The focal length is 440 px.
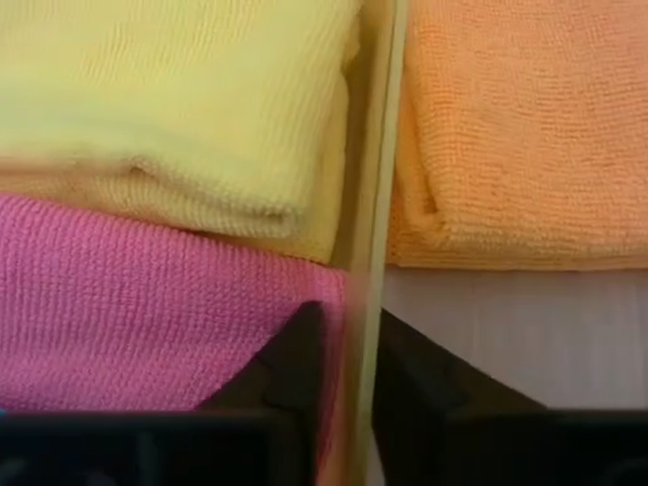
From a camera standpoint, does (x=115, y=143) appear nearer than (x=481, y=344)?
Yes

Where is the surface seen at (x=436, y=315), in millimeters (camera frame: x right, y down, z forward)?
(33, 22, 132)

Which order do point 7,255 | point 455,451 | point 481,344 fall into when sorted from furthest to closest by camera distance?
1. point 481,344
2. point 7,255
3. point 455,451

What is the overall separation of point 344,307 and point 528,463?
6.9cm

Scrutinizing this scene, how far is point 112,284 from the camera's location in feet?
0.319

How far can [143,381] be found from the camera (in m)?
0.099

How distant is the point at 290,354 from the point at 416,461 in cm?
2.6

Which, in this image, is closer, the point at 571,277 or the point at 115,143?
the point at 115,143

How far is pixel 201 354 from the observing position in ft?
0.332

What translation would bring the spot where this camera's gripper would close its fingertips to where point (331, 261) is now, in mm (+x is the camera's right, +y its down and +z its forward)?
(-2, -15, 7)

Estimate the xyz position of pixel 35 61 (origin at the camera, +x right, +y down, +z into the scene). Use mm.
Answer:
(-80, -51, 117)

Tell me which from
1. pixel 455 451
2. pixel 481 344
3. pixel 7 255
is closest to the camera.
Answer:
pixel 455 451

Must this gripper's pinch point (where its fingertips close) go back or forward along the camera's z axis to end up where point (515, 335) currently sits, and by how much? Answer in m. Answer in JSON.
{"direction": "forward", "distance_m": 0.020}

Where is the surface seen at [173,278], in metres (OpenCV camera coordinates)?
(-0.035, 0.008, 0.100)

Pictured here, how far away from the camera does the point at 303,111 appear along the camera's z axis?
10.6 centimetres

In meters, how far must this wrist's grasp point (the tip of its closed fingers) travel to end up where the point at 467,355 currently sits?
0.043

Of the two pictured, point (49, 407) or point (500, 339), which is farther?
point (500, 339)

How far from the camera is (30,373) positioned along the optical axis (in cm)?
9.8

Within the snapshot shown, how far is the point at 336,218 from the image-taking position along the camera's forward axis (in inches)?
4.55

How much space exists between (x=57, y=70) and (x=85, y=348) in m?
0.075

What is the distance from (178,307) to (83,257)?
25mm

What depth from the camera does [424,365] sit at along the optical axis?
0.236ft

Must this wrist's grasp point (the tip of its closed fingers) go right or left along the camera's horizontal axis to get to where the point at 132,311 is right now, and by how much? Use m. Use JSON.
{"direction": "left", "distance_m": 0.048}

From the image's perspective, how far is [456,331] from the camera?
0.428ft

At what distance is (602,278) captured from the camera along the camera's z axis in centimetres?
13.4

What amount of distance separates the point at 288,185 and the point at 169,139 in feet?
0.102

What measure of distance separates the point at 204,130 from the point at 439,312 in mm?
84
